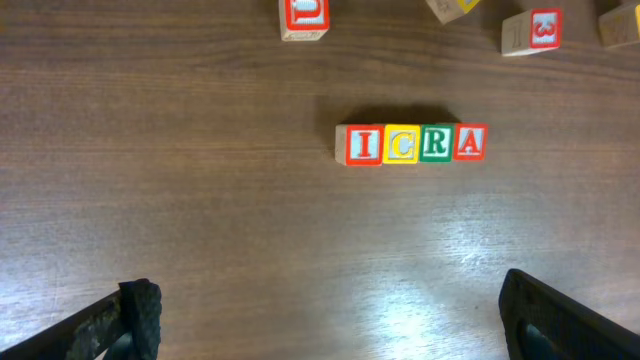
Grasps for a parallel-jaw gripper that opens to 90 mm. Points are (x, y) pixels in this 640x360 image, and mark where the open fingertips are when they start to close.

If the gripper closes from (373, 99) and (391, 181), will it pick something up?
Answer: Yes

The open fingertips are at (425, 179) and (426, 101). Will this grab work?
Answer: Yes

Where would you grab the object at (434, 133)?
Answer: [[405, 171], [407, 111]]

